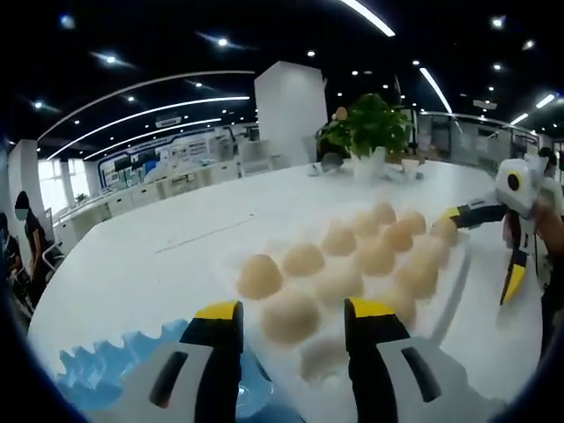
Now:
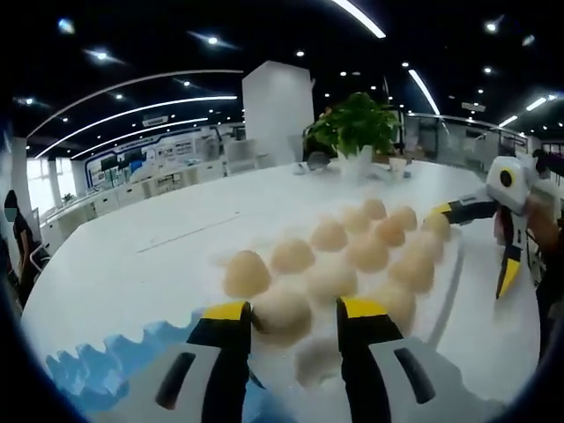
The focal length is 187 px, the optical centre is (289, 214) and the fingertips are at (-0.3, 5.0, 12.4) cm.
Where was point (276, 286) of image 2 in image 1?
[286, 289]
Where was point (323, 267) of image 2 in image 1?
[332, 271]
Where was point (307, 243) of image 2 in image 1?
[318, 248]
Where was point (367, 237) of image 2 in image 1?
[375, 241]
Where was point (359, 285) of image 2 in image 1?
[365, 288]
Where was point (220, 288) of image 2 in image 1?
[234, 290]
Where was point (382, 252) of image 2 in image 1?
[388, 257]
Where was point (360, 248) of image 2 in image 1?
[369, 253]
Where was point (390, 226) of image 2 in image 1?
[399, 230]
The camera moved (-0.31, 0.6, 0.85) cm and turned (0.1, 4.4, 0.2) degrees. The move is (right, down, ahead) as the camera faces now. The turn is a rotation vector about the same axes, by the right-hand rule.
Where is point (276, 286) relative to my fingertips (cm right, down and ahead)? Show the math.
Same point in image 1: (286, 289)
Lens distortion: small
Without the rotation = (286, 289) rotated by (-0.1, -4.4, -0.2) degrees = (272, 290)
Parallax in x = 272 - 276 = -4 px, too small to triangulate
Depth by eye: about 14.6 cm
Right of the camera: about -1.1 cm
Down from the camera: about 5.9 cm
Offset = (right, down, depth) - fingertips = (-1.1, 5.9, 14.6) - (-0.3, 5.0, 12.4) = (-0.8, 0.9, 2.2) cm
Would the fingertips close on that exact spot? no
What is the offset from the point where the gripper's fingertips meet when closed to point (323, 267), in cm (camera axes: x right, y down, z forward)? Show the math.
Same point in image 1: (332, 271)
Lens distortion: small
Without the rotation = (332, 271) rotated by (-0.1, -4.4, -0.2) degrees = (317, 270)
Parallax in x = 317 - 323 = -6 px, too small to triangulate
Depth by eye: about 14.3 cm
Right of the camera: about 2.7 cm
Down from the camera: about 4.2 cm
Offset = (right, down, depth) - fingertips = (2.7, 4.2, 14.3) - (-0.3, 5.0, 12.4) = (3.0, -0.8, 1.9) cm
Would the fingertips close on that exact spot? no
